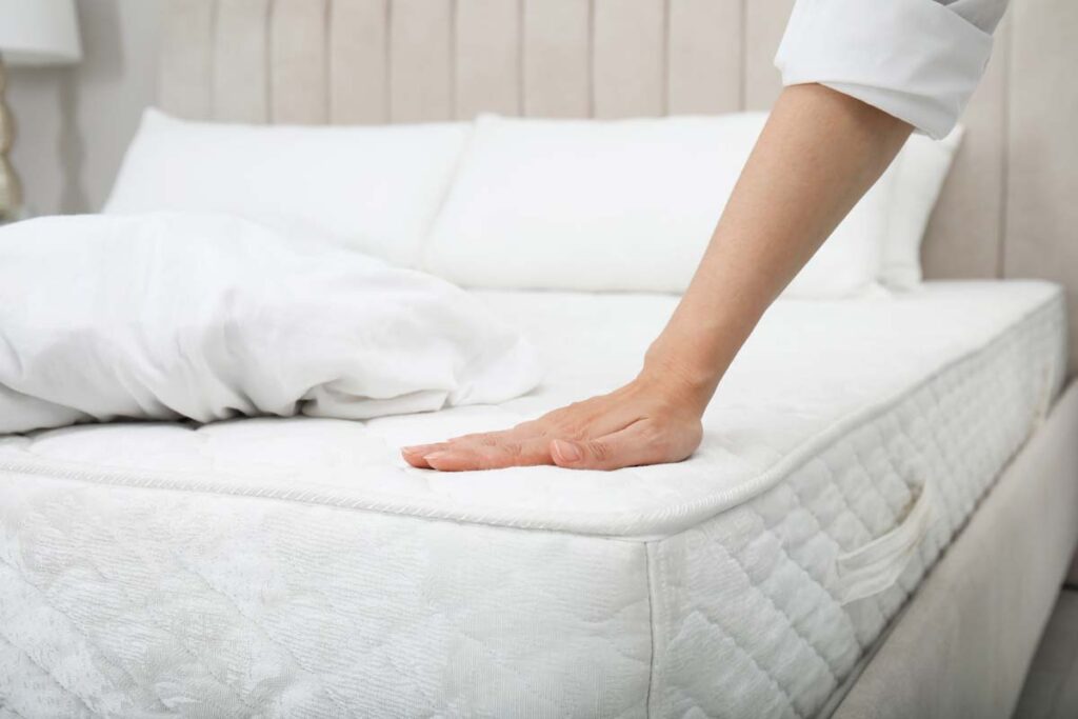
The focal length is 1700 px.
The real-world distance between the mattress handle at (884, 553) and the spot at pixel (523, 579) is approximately 0.41 meters.
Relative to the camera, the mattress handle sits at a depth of 1.30 meters.
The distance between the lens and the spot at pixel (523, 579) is 1.00 meters.
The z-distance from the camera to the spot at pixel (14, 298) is 1.24 meters.
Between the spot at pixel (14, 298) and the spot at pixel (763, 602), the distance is 0.58 meters.
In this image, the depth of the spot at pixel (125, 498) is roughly 1.10 meters.
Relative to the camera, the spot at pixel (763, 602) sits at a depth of 1.10 meters.
